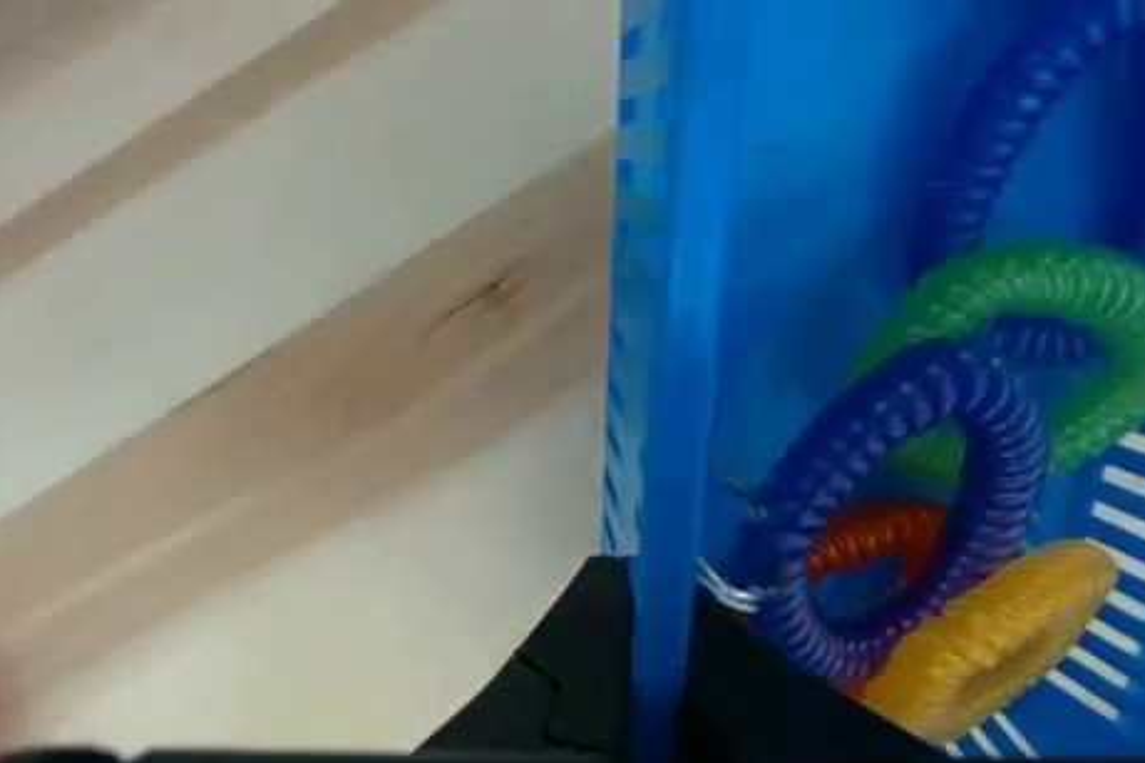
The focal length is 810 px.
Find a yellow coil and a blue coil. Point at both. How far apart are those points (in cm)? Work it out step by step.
Yellow coil: pixel (982, 649), depth ≈ 12.5 cm
Blue coil: pixel (942, 383), depth ≈ 12.7 cm
Difference across the image ≈ 4.2 cm
Depth difference = 12.7 − 12.5 = 0.2 cm
Distance = √(difference across the image² + depth difference²) = √(4.2² + 0.2²) = 4.2 cm
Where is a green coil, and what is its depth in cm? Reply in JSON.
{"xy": [1081, 284], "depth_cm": 13.4}
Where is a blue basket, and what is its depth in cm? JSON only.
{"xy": [793, 98], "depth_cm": 15.0}
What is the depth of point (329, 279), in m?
0.16
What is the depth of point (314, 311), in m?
0.16
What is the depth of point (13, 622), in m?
0.17
